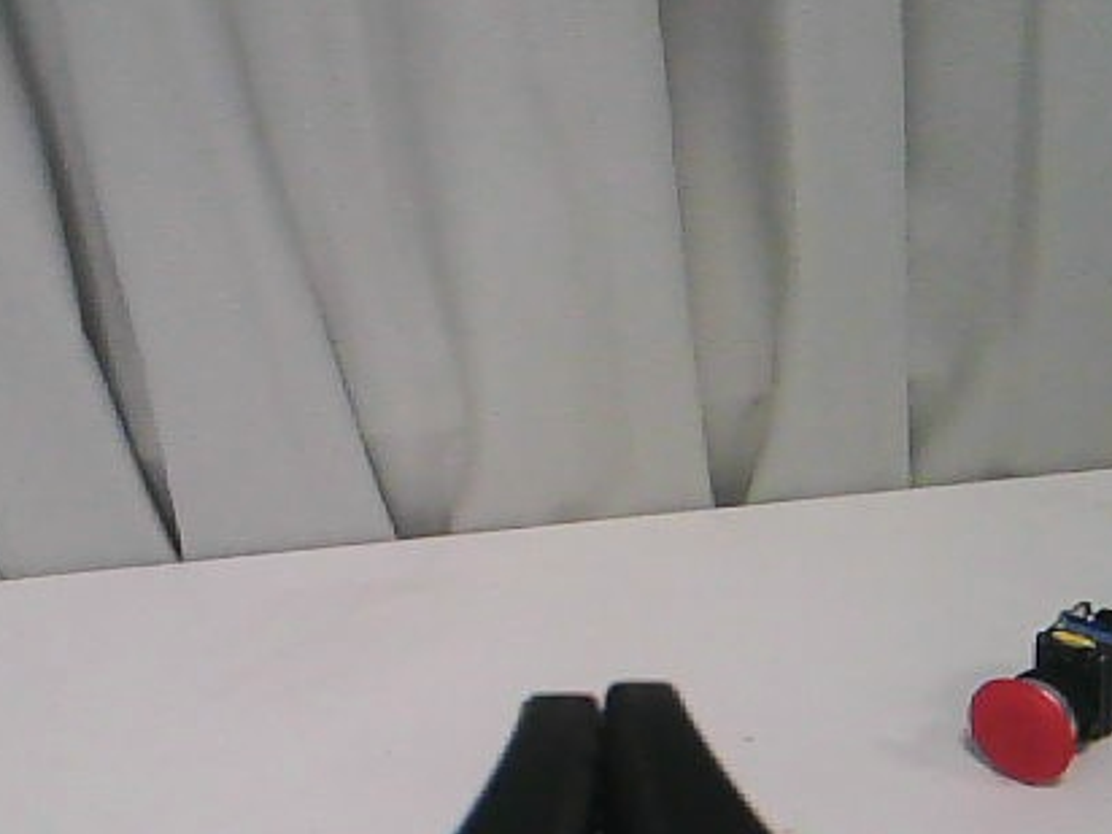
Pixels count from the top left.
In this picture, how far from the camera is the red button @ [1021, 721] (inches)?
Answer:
18.8 in from the camera.
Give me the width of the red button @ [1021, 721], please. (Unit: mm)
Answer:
Roughly 40 mm.
